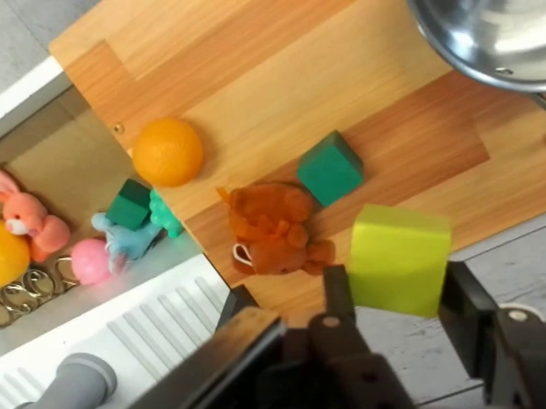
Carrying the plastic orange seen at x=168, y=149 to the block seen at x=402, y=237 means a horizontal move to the right in the frame.
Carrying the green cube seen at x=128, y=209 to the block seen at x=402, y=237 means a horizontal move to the right in the frame.
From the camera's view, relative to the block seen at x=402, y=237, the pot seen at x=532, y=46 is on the right.
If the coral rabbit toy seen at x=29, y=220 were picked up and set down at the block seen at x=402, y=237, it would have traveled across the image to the right.
